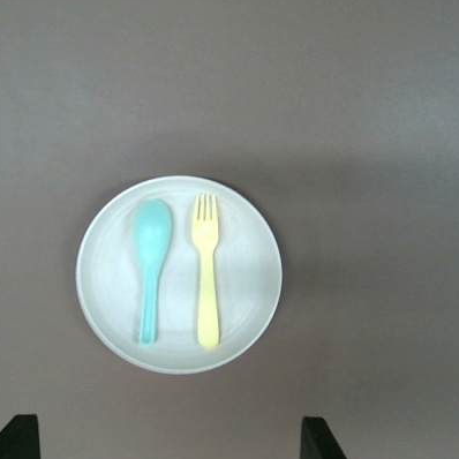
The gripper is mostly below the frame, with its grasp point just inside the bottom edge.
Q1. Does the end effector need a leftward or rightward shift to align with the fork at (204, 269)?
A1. right

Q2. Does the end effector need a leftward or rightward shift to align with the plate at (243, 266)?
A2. right

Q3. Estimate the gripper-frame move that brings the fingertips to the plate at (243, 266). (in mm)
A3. 56 right / 47 up / 295 forward

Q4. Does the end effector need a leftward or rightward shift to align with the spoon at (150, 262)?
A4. left

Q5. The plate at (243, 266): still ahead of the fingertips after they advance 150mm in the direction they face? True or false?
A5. true

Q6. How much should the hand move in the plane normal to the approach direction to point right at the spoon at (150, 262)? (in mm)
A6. 37 left / 53 up

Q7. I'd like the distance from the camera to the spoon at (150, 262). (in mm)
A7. 434

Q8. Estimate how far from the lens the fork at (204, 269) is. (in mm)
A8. 446

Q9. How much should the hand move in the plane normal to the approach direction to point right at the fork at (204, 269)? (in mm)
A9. 16 right / 45 up

